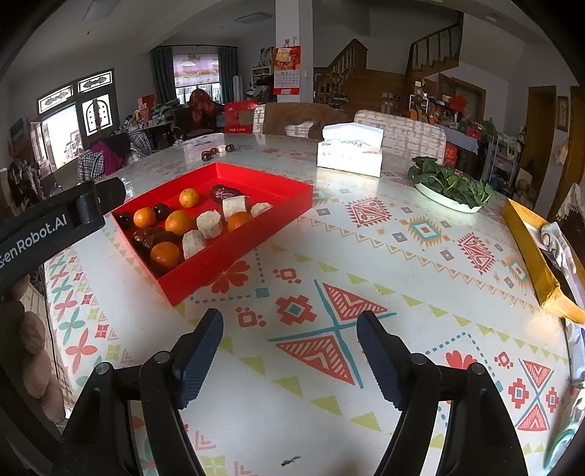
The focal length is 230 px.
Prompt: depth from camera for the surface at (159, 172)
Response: 0.515m, roughly.

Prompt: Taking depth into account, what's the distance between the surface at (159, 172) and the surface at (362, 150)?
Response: That's roughly 0.518m.

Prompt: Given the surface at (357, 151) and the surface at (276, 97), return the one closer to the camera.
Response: It looks like the surface at (357, 151) is nearer.

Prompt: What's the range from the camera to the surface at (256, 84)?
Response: Roughly 2.391m from the viewpoint.

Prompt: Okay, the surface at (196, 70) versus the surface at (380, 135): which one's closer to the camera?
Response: Going with the surface at (380, 135).

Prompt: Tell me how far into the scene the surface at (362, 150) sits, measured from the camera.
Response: I'd estimate 0.405m.

